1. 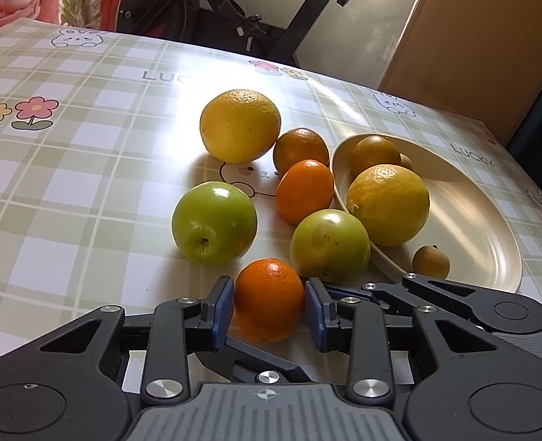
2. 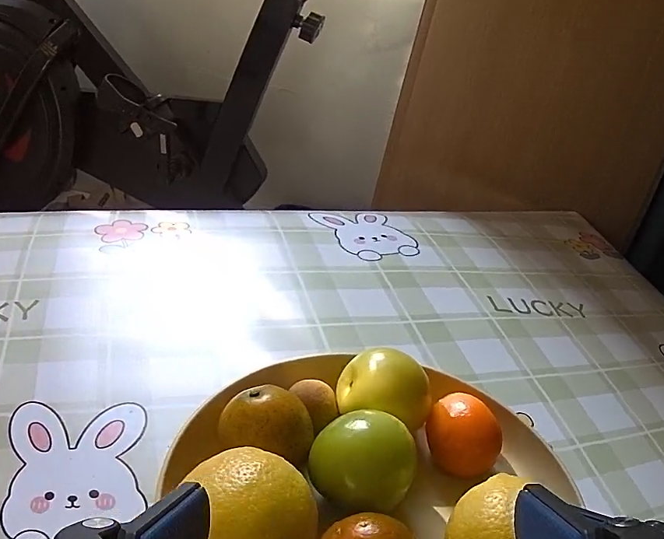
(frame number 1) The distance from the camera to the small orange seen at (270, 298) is 5.4 inches.
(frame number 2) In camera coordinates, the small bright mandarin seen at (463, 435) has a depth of 10.0 inches.
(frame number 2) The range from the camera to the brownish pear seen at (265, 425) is 9.1 inches.
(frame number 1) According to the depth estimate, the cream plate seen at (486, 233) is 11.2 inches from the camera.
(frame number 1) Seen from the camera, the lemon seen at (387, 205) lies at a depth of 7.9 inches.
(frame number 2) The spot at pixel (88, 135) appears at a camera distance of 41.1 inches.
